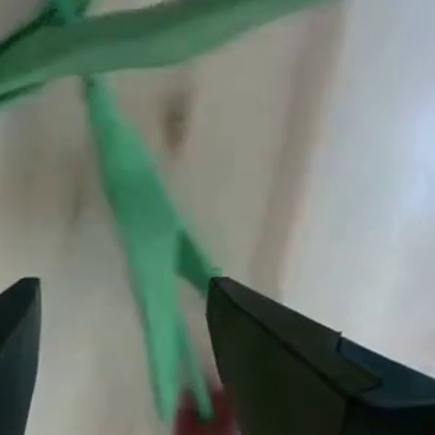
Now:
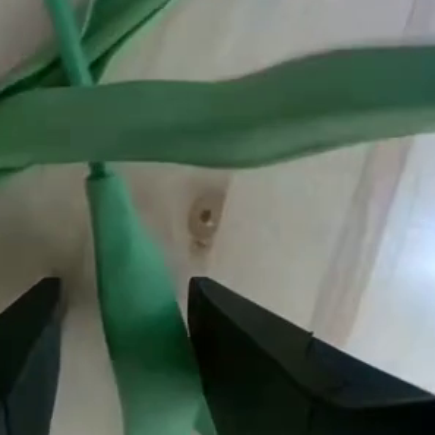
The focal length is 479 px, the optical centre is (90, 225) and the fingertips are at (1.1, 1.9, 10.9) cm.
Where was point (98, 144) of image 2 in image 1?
[92, 59]
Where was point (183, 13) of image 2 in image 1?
out of view
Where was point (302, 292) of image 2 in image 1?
[261, 174]
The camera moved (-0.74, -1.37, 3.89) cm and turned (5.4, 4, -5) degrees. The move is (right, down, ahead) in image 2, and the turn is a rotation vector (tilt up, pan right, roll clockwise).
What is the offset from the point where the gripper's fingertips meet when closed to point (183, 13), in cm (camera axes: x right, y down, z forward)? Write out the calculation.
In image 1: out of view, so can't triangulate
Depth by eye: about 9.7 cm
Right of the camera = (x - centre x) * depth / focal length = (183 - 90) * 9.7 / 479 = 1.9 cm
Down from the camera = (y - centre y) * depth / focal length = (13 - 225) * 9.7 / 479 = -4.3 cm
Offset = (right, down, depth) - fingertips = (1.9, -4.3, 9.7) - (1.1, 1.9, 10.9) = (0.8, -6.2, -1.2) cm
Between the fingers? no
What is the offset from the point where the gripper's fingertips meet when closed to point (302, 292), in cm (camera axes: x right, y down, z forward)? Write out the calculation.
In image 1: (261, 174)
Lens distortion: small
Without the rotation = (261, 174) rotated by (-5.4, -4, 5) degrees = (225, 233)
Parallax in x = 225 - 302 = -77 px
Pixels from centre = 225 - 90 = 135 px
Depth = (focal length * move right - pixels from centre * move ahead) / parallax = (479 * (-0.74) - 135 * 3.89) / (-77) = (-354.46 - 525.15) / (-77) = -879.61 / (-77) = 11.4 cm
Right of the camera = (x - centre x) * depth / focal length = (302 - 90) * 11.4 / 479 = 5.0 cm
Down from the camera = (y - centre y) * depth / focal length = (292 - 225) * 11.4 / 479 = 1.6 cm
Offset = (right, down, depth) - fingertips = (5.0, 1.6, 11.4) - (1.1, 1.9, 10.9) = (3.9, -0.3, 0.5) cm
Between the fingers? maybe
